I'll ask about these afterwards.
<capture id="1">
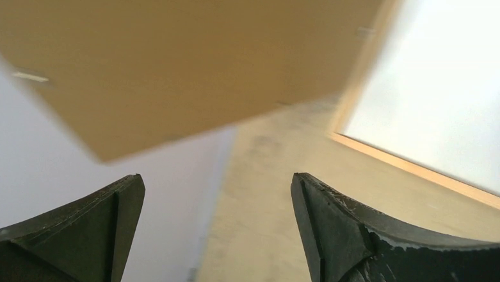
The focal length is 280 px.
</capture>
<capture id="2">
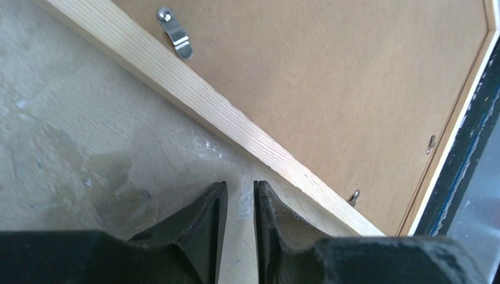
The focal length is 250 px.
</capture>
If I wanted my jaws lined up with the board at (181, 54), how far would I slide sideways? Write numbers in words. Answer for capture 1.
Five centimetres to the left.
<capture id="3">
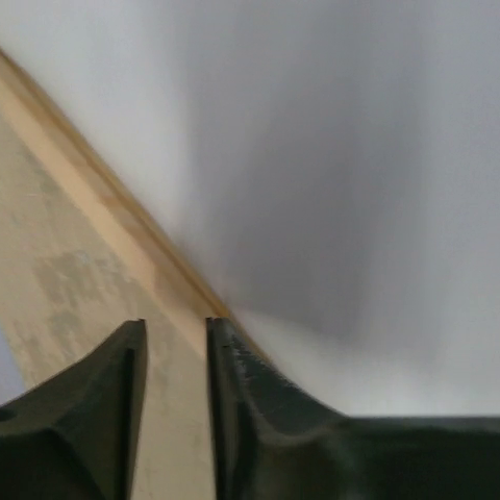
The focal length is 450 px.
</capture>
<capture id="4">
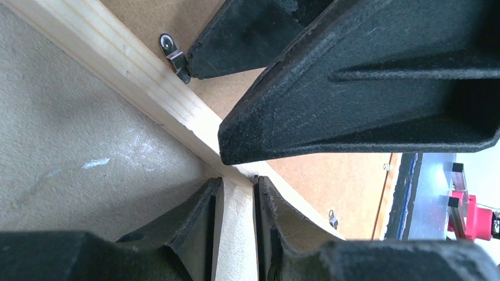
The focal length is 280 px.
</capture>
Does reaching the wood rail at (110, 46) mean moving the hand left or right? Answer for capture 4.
Left.
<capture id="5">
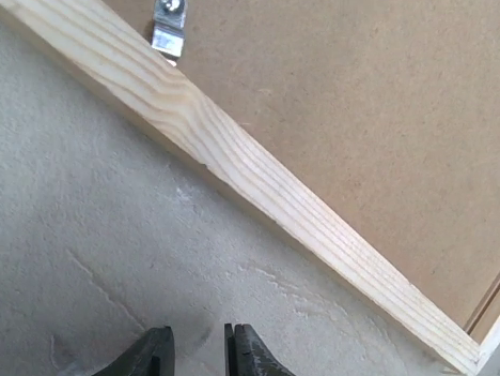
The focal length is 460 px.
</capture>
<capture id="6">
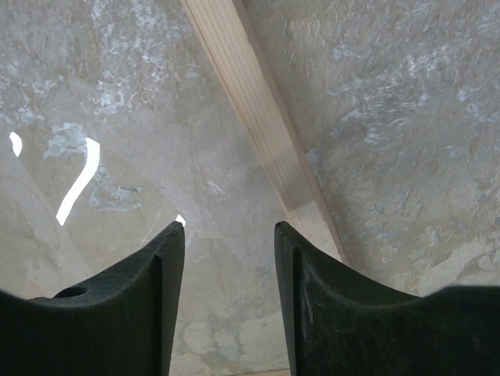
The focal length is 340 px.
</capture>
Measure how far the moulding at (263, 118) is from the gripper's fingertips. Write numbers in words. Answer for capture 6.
Five centimetres.
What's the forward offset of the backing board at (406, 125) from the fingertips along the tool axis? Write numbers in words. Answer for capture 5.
Six centimetres.
